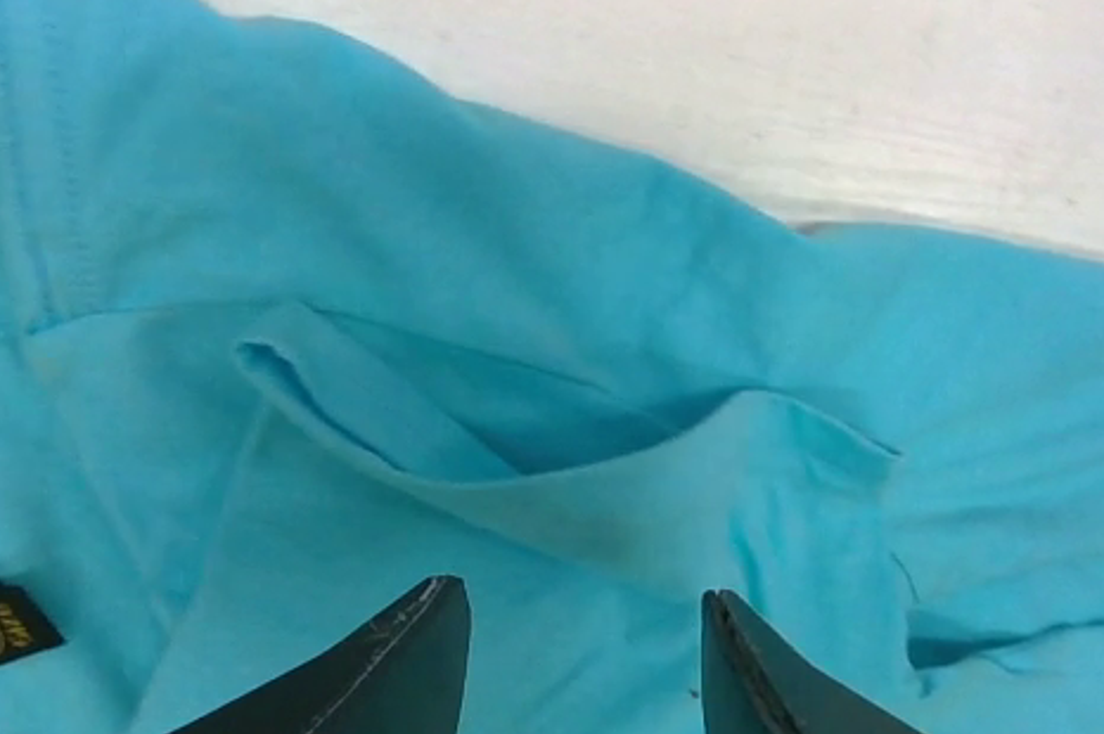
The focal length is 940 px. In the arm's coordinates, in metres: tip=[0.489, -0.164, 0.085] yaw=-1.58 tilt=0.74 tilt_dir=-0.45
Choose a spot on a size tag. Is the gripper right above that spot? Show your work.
Size tag: at (8, 626)
Spot straight below the gripper: (495, 525)
Error right in the picture: about -0.094 m
Error up in the picture: about -0.014 m
Picture right, in the arm's axes = (cos(yaw), sin(yaw)) = (cos(-1.58), sin(-1.58)) = (-0.009, -1.000)
Picture up, in the arm's axes = (-sin(yaw), cos(yaw)) = (1.000, -0.009)
Move = error right * picture right + error up * picture up = -0.094 * (-0.009, -1.000) + (-0.014) * (1.000, -0.009) = (-0.013, 0.094) m
Goal = tip + move = (0.489, -0.164) + (-0.013, 0.094) = (0.476, -0.070) m
Distance to move = sqrt((-0.013)^2 + 0.094^2) = 0.095 m
Lined up (within 0.02 m)? 0.095 >= 0.02, so no
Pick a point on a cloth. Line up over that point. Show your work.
Cloth: at (254, 335)
Spot straight below the gripper: (495, 525)
Error right in the picture: about -0.045 m
Error up in the picture: about 0.041 m
Picture right, in the arm's axes = (cos(yaw), sin(yaw)) = (cos(-1.58), sin(-1.58)) = (-0.009, -1.000)
Picture up, in the arm's axes = (-sin(yaw), cos(yaw)) = (1.000, -0.009)
Move = error right * picture right + error up * picture up = -0.045 * (-0.009, -1.000) + 0.041 * (1.000, -0.009) = (0.041, 0.045) m
Goal = tip + move = (0.489, -0.164) + (0.041, 0.045) = (0.530, -0.119) m
Distance to move = sqrt(0.041^2 + 0.045^2) = 0.061 m
Already lined up (within 0.02 m)? 0.061 >= 0.02, so no
